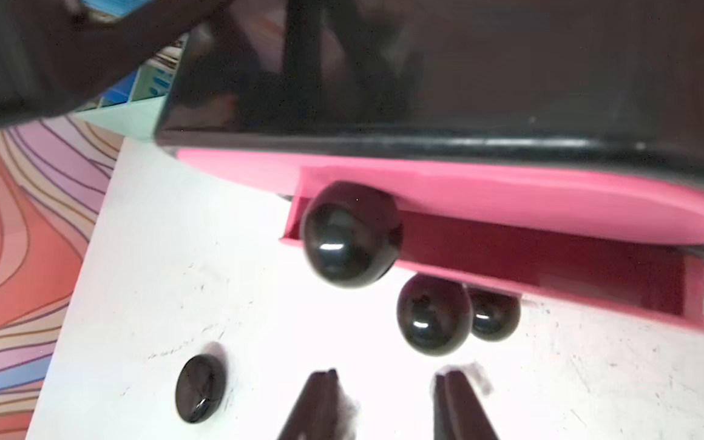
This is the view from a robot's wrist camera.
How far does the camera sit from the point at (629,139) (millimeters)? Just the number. 58
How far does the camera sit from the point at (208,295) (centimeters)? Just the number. 42.5
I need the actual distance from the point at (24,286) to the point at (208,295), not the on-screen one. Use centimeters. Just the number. 37.1
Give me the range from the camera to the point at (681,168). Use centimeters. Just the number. 5.6
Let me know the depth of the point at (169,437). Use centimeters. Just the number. 40.9
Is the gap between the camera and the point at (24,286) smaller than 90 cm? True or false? true
